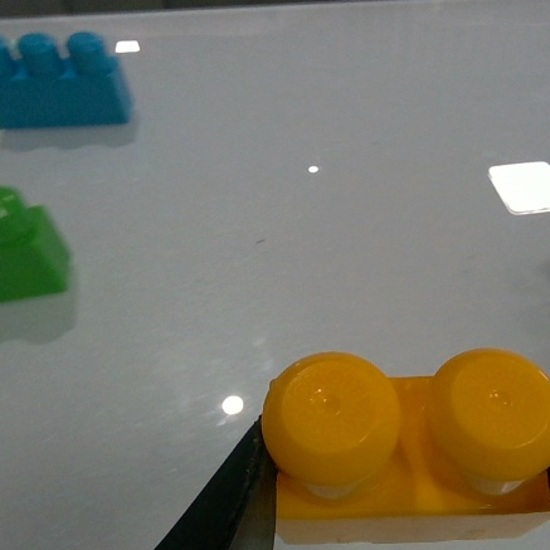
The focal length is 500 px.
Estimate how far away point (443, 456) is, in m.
0.10
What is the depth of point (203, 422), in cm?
23.9
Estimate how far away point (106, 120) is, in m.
0.38
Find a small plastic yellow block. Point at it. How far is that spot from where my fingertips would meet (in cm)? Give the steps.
Where the fingertips would meet: at (395, 415), depth ~ 10.2 cm
Small plastic yellow block: at (461, 441), depth ~ 8.6 cm
Ahead = object depth - fingertip depth = 8.6 - 10.2 = -1.6 cm
Right of the fingertips ~ 1.0 cm
Down from the fingertips ~ 0.1 cm
Total distance = sqrt(ahead**2 + right**2 + down**2) = sqrt((-1.6)**2 + 1.0**2 + 0.1**2) = 1.9 cm
